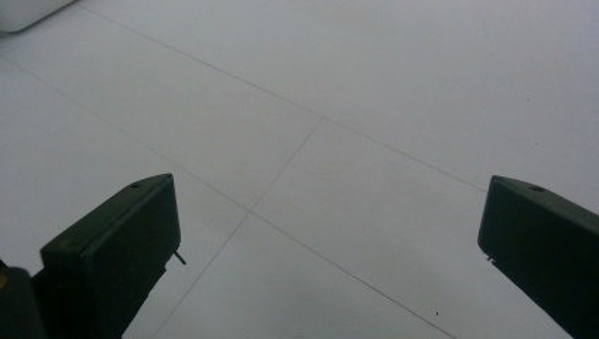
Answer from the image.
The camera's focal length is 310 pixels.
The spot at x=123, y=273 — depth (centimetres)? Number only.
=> 7
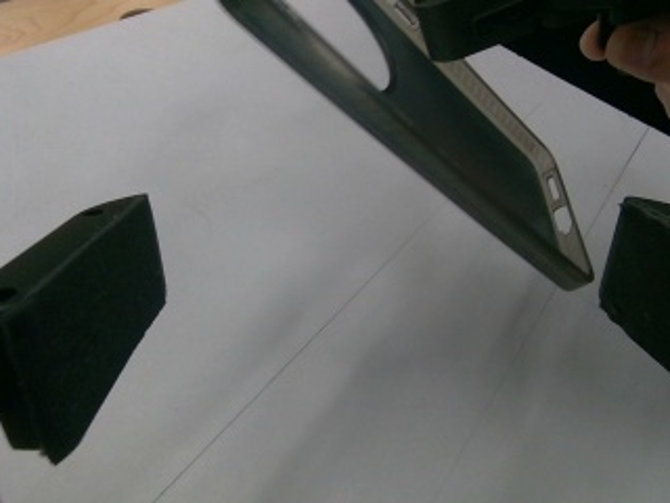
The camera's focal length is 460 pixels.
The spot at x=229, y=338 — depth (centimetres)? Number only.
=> 23
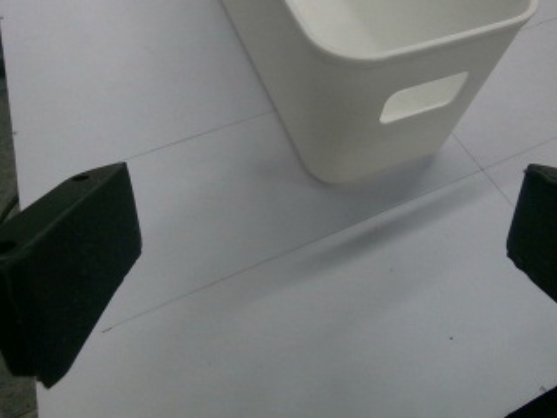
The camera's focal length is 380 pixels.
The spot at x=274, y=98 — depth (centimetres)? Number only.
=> 24
